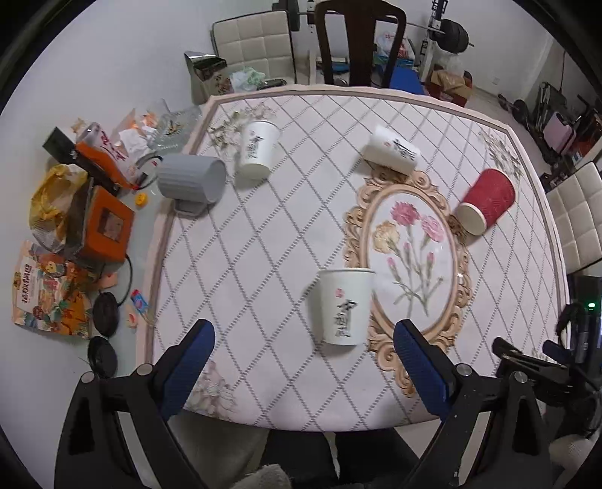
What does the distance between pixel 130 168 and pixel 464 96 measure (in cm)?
237.2

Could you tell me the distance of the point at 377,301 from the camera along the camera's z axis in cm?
31.2

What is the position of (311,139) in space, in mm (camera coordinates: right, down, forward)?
(17, -226, 413)

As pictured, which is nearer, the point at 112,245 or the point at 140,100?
the point at 112,245

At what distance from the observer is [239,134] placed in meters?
0.436

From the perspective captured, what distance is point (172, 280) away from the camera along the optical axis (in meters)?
0.345

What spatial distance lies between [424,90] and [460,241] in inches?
80.68

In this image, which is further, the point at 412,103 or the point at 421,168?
the point at 412,103

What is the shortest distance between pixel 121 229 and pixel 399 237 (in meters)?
0.519

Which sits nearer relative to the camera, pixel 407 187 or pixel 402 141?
pixel 402 141

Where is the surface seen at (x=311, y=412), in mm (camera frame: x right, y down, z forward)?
(12, 220, 268)

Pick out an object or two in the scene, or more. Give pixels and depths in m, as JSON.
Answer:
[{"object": "table", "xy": [263, 240], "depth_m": 0.354}, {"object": "grey mug", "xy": [189, 182], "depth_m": 0.319}, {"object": "orange box", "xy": [108, 226], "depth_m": 0.321}]

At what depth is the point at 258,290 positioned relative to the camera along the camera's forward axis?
0.329m

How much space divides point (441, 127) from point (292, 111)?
35.6cm

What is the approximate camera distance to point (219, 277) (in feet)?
1.116

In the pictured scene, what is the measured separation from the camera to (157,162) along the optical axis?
447 millimetres

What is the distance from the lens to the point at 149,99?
0.522 meters

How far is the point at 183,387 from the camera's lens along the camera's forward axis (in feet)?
0.240
